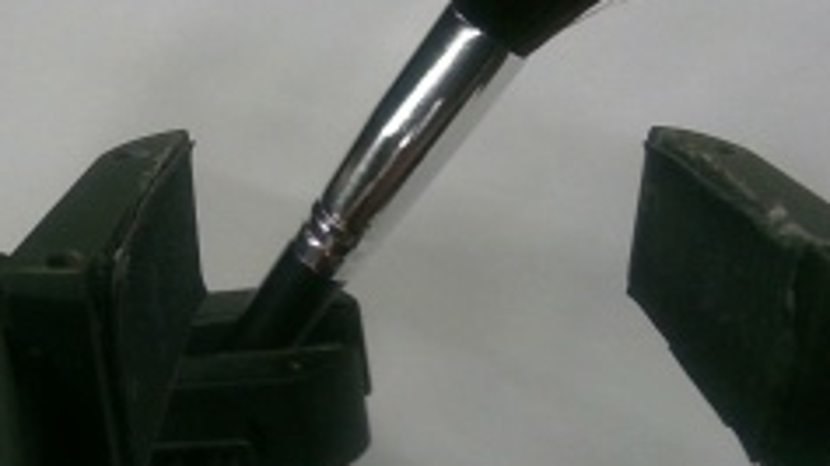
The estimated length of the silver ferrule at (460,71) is 0.05 meters.
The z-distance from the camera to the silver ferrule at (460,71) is 0.11 meters.
